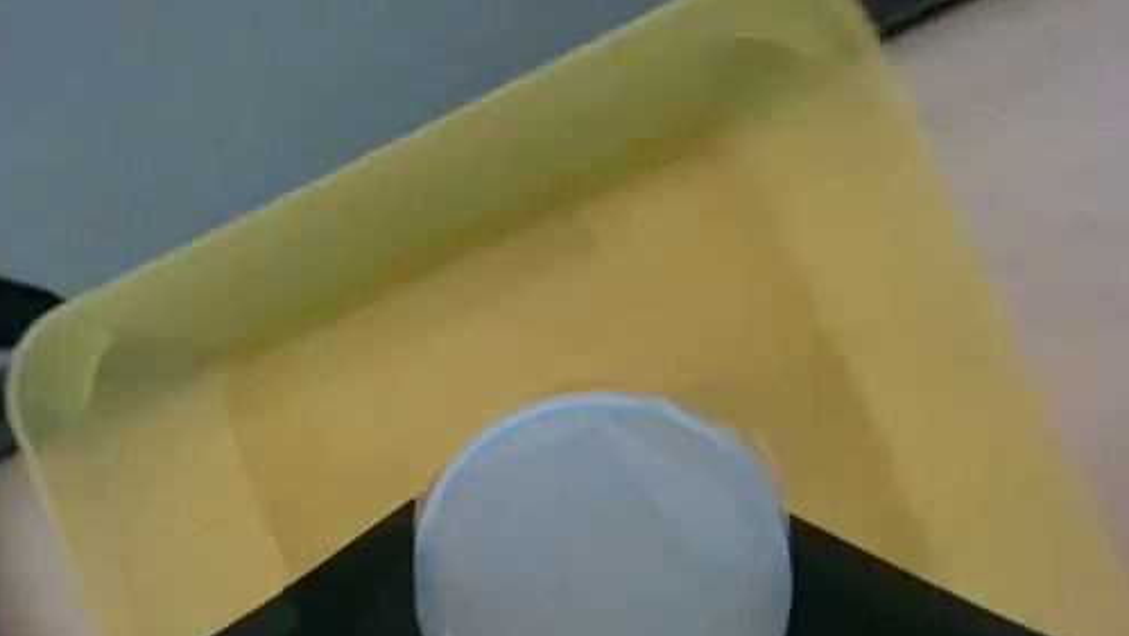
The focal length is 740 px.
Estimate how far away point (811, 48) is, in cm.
14.0
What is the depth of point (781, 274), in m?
0.192
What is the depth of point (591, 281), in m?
0.199
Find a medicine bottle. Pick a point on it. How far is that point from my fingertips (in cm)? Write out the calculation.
Where the fingertips would meet: at (592, 535), depth ~ 11.0 cm
Medicine bottle: at (602, 576), depth ~ 8.3 cm
Ahead = object depth - fingertip depth = 8.3 - 11.0 = -2.7 cm
Right of the fingertips ~ -0.1 cm
Down from the fingertips ~ 0.0 cm
Distance = sqrt(ahead**2 + right**2 + down**2) = sqrt((-2.7)**2 + (-0.1)**2 + 0.0**2) = 2.7 cm
